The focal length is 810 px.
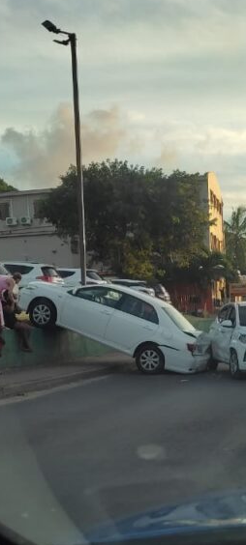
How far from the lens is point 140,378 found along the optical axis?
16623mm

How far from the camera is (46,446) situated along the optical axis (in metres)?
8.11

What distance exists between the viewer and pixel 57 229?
52585mm

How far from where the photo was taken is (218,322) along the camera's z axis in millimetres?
17778

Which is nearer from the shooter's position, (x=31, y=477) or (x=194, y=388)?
(x=31, y=477)

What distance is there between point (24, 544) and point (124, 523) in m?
0.53

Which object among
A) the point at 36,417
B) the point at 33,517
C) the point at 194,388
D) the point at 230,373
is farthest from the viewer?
the point at 230,373

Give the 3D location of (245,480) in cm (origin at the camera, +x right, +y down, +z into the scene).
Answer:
(94, 160, 607)

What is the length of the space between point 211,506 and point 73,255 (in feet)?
179

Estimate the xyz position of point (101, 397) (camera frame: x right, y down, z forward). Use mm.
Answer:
(-359, 2054, 13107)

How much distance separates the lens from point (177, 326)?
17628 mm

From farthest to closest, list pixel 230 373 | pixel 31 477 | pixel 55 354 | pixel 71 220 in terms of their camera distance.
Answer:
pixel 71 220 > pixel 55 354 > pixel 230 373 > pixel 31 477

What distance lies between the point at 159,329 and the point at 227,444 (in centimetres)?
954

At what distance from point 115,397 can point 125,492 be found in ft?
26.8

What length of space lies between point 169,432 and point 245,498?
6406mm

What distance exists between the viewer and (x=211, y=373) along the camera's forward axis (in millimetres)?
17585

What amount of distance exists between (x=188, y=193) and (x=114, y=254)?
5742 mm

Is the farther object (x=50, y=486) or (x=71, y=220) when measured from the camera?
(x=71, y=220)

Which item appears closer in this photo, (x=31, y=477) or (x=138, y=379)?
(x=31, y=477)

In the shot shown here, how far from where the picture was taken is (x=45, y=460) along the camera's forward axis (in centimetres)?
721

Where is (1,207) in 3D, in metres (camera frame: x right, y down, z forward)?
(-9.37, -4.99, 63.24)

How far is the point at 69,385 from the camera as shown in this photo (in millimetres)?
15842

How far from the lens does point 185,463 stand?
697 cm
